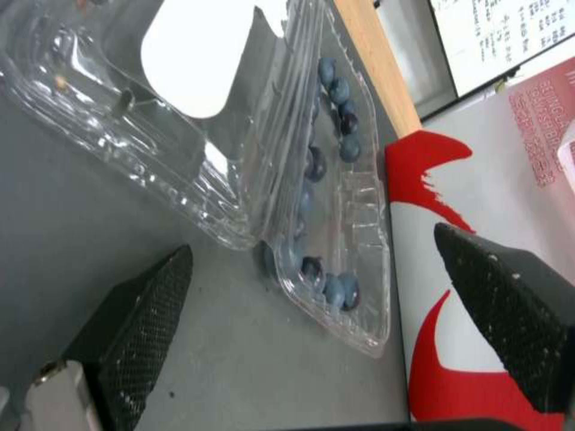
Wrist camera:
From where this photo was taken, how far away is the spot at <245, 228>, in cm? Just the number. 14.5
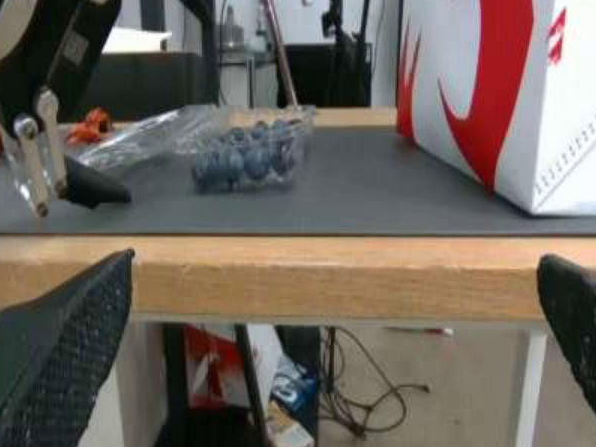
From where this photo was taken, how far away is the spot at <500, 7>, in cm? Just the number. 30.4
